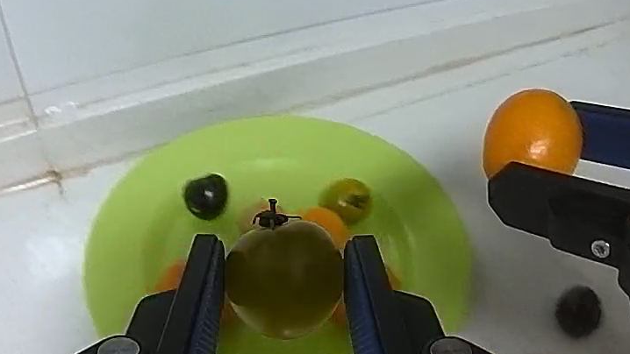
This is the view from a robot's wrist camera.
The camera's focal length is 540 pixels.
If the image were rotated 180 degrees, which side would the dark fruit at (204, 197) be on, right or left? right
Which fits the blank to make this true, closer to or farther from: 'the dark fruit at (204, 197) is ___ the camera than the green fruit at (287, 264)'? farther from
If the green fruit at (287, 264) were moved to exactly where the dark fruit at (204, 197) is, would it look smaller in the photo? yes
